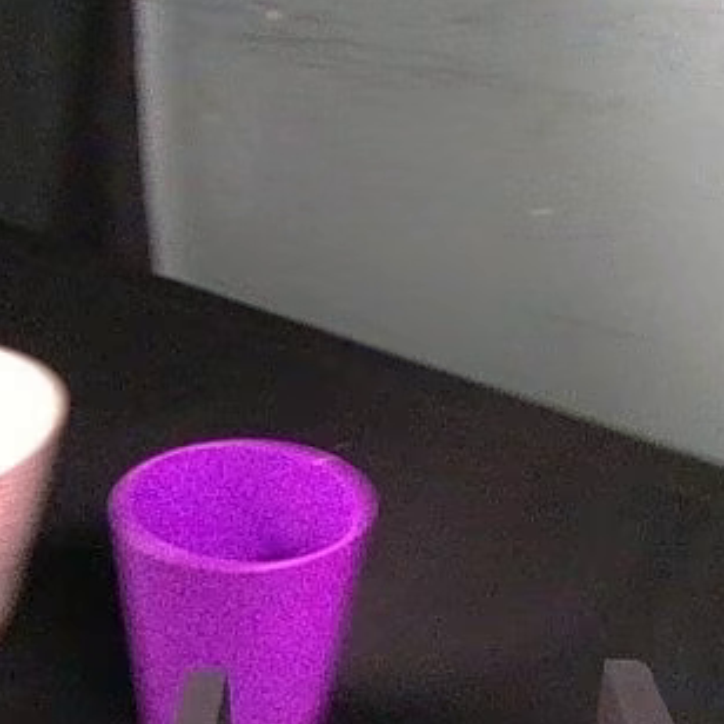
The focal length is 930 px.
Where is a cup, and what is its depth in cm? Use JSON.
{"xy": [240, 600], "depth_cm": 21.1}
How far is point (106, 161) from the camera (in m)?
0.964
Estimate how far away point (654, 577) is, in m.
0.372
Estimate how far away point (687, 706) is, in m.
0.307
